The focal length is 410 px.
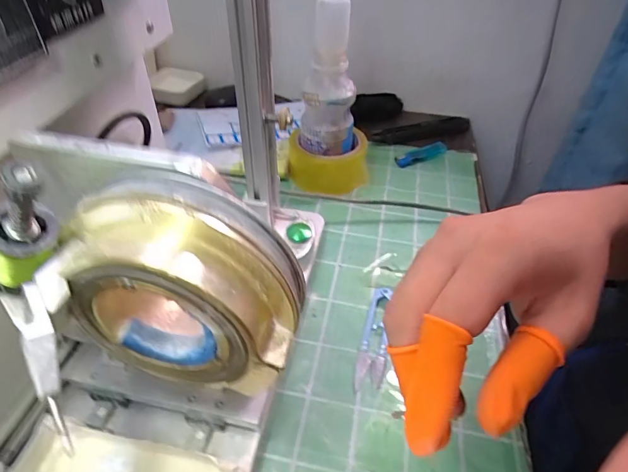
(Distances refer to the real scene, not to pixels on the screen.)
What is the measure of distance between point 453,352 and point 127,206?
146 millimetres

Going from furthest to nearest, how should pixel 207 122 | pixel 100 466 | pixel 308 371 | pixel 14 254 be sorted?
pixel 207 122
pixel 308 371
pixel 100 466
pixel 14 254

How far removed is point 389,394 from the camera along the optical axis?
1.064 feet

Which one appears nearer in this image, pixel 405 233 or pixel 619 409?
pixel 619 409

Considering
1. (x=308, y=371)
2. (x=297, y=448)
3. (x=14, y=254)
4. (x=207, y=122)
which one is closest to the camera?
(x=14, y=254)

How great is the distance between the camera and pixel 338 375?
0.34 meters

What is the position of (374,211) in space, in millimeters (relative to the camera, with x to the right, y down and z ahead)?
(72, -29, 486)

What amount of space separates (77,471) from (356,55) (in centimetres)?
51.0

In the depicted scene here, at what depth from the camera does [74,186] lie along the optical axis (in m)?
0.20

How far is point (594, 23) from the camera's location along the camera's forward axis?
0.54 m

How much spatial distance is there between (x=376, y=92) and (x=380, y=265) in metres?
0.34

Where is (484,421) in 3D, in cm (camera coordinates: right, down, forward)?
(7.1, 7.7, 17.0)

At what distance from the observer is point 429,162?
56.1cm

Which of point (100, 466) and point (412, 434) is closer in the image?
point (412, 434)

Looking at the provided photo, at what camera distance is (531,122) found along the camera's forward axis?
622mm

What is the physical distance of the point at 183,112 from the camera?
59.8cm

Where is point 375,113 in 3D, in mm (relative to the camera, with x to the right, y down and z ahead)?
(91, -180, 606)

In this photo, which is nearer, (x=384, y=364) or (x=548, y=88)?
(x=384, y=364)

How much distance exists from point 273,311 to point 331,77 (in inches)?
12.56

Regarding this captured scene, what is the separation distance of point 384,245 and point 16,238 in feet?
1.12

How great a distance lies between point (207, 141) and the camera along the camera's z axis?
21.23 inches

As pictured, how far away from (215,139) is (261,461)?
0.39 metres

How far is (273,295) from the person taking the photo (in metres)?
0.19
